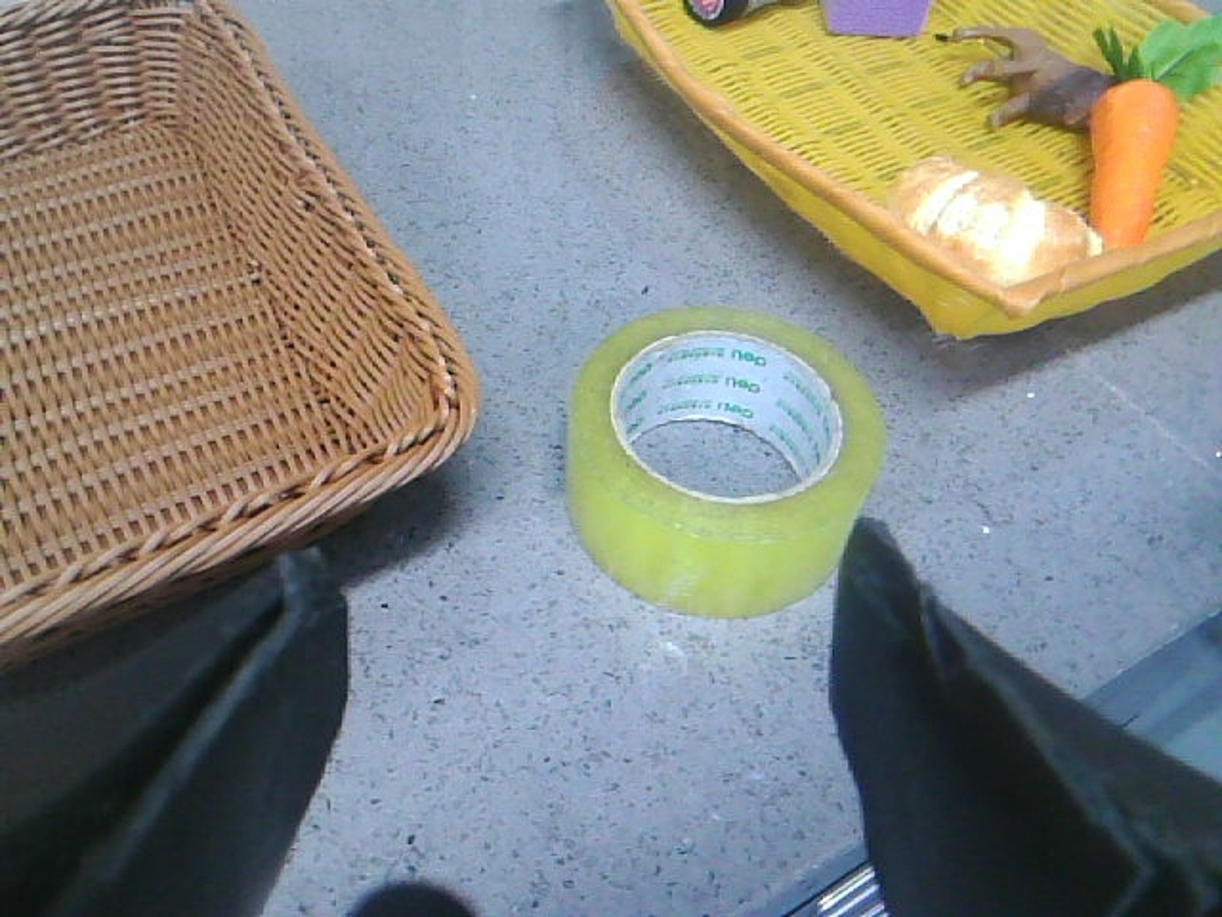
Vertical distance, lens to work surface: 287 mm
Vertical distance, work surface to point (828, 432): 39 mm
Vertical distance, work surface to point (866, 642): 191 mm
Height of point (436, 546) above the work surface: 0 mm
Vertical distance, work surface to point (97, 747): 218 mm
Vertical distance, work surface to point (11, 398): 16 mm
